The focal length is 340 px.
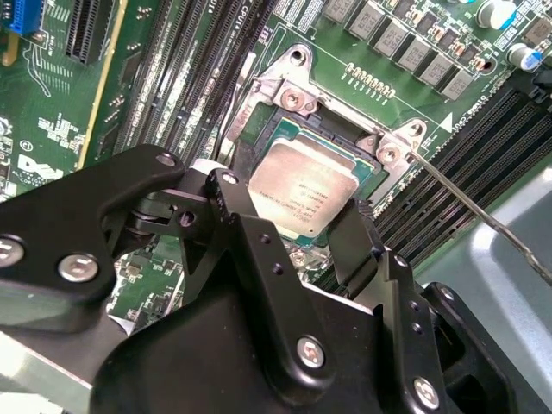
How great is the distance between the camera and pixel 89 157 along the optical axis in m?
0.114

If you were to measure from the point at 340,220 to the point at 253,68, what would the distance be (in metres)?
0.074

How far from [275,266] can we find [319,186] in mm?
73

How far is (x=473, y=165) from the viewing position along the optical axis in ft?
0.476

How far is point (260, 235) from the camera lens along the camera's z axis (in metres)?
0.086

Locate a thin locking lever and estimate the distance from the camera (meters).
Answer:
(484, 215), 0.105 meters

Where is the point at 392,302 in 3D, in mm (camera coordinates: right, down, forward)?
(33, 27, 94)

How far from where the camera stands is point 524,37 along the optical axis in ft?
0.386

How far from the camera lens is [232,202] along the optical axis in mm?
101

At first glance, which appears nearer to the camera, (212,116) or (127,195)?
(127,195)

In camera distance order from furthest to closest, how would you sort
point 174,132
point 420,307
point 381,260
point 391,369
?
point 174,132 → point 381,260 → point 420,307 → point 391,369

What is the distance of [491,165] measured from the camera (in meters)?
0.145

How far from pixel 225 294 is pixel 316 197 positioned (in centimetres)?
8.4

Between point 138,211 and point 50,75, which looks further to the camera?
point 50,75

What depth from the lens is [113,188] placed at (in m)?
0.084

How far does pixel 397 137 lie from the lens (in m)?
0.138

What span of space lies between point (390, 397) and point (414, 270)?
12.7 cm

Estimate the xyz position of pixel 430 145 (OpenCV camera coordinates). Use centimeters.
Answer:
(6.5, -2.5, 14.2)
